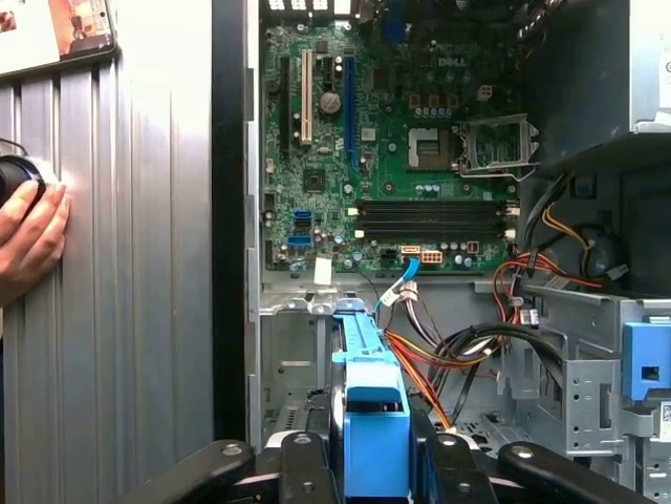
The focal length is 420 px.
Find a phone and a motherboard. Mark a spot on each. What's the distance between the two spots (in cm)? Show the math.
Phone: at (45, 34), depth ≈ 40.3 cm
Motherboard: at (399, 146), depth ≈ 39.7 cm
Offset in the image plane ≈ 36.5 cm
Depth offset = 40.3 − 39.7 = 0.6 cm
Distance = √(offset in the image plane² + depth offset²) = √(36.5² + 0.6²) = 36.5 cm
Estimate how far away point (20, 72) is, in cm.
40.7
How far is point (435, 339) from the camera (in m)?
0.380
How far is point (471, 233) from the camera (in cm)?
39.4
